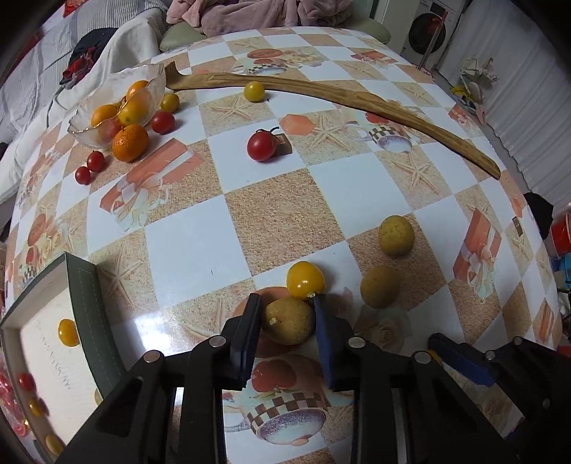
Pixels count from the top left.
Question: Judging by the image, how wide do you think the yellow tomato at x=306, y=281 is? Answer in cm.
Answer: It's about 2 centimeters across.

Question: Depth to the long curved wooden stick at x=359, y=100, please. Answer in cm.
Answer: Depth: 19 centimeters.

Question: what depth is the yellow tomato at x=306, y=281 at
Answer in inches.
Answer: 5 inches.

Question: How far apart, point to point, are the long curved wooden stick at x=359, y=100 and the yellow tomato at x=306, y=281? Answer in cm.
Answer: Looks like 20 centimeters.

